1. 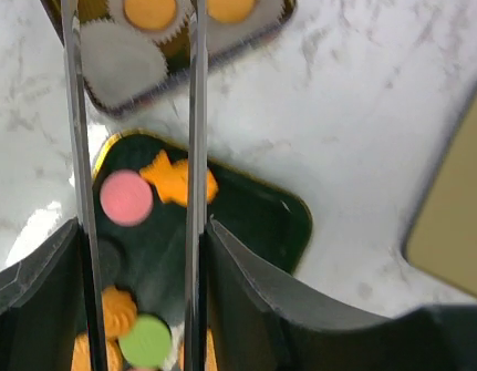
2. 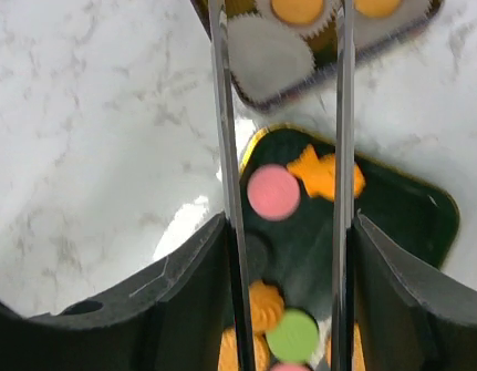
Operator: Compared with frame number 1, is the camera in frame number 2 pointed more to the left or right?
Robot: left
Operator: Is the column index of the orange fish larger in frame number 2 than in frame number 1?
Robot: yes
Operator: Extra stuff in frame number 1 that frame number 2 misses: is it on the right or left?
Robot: right
